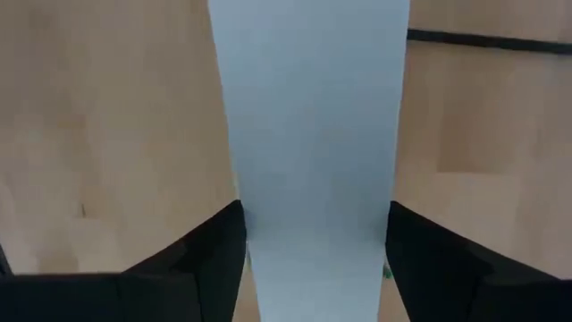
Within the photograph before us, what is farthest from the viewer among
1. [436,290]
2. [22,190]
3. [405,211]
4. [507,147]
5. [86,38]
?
[22,190]

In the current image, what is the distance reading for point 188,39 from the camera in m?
0.160

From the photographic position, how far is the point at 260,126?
3.17 inches

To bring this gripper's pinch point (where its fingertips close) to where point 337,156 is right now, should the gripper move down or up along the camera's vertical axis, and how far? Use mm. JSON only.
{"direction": "up", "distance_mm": 20}

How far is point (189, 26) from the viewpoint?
0.516 ft

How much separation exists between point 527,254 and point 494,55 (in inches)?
4.43

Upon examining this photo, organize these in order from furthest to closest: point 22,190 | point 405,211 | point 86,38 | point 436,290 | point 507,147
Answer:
point 22,190 > point 86,38 > point 507,147 > point 405,211 > point 436,290

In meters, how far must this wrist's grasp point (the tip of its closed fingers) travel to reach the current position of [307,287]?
0.028

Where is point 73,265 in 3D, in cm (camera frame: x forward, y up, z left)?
(24.4, -8.8, 18.1)

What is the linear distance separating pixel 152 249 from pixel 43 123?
11.6 centimetres

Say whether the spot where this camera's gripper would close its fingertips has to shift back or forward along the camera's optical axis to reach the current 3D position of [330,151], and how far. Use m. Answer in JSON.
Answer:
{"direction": "back", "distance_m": 0.027}

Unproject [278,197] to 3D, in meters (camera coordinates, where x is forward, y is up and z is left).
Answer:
(0.090, -0.011, 0.003)

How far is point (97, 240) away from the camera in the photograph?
0.228 meters

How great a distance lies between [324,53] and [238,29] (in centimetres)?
2.2

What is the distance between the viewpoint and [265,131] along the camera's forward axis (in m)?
0.081

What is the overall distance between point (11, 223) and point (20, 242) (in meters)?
0.020

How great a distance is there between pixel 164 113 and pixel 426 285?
16.4cm

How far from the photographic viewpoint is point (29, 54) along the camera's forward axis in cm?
18.4

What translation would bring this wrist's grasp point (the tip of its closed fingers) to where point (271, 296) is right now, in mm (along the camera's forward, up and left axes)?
(1, -33, 17)

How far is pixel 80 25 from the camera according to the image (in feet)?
0.557

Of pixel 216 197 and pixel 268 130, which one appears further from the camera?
pixel 216 197

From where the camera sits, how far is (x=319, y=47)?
2.77 inches

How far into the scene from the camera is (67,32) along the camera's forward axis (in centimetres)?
17.3

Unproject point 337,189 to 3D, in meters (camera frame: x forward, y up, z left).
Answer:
(0.087, -0.008, -0.015)

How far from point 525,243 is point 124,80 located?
0.825ft

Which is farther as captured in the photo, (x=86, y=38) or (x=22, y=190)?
(x=22, y=190)

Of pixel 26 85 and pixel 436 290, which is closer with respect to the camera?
pixel 436 290
